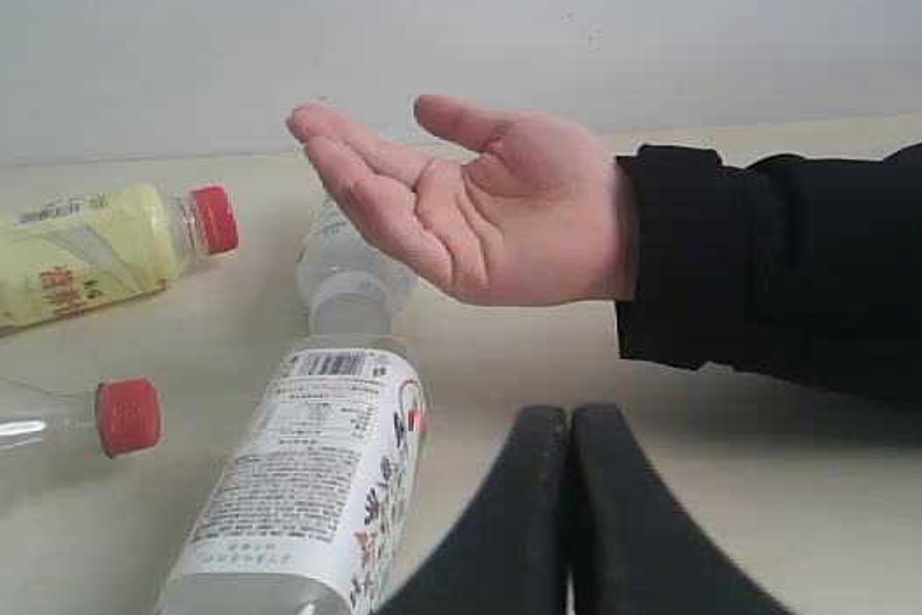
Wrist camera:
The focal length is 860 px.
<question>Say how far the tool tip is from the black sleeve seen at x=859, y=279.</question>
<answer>231 millimetres</answer>
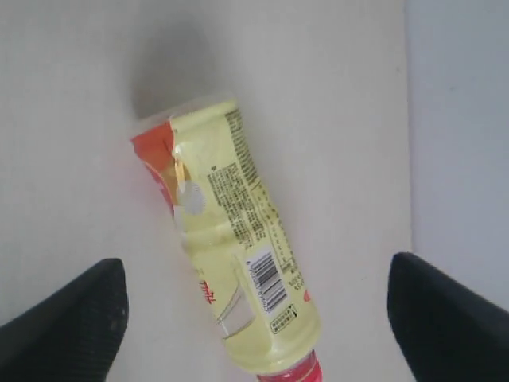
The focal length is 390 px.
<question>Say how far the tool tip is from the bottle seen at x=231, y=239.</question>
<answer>95 millimetres</answer>
